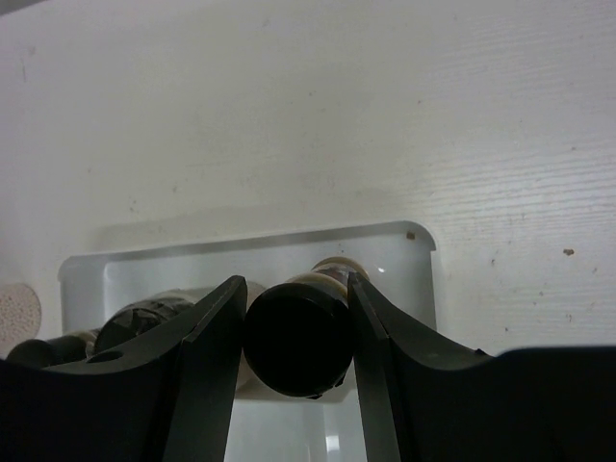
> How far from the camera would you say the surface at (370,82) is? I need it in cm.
About 25.8 centimetres from the camera.
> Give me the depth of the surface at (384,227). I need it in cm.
The camera is 24.1 centimetres from the surface at (384,227).
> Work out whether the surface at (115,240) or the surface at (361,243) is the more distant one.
The surface at (115,240), it's more distant.
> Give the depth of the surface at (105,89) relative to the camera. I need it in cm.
Looks like 32.9 centimetres.
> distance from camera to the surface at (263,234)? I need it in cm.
26.4 centimetres, roughly.
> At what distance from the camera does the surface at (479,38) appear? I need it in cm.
Maybe 23.8 centimetres.
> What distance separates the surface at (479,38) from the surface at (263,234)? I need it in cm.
They're about 19.0 centimetres apart.
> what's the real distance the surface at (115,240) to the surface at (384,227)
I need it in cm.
Looks like 22.3 centimetres.
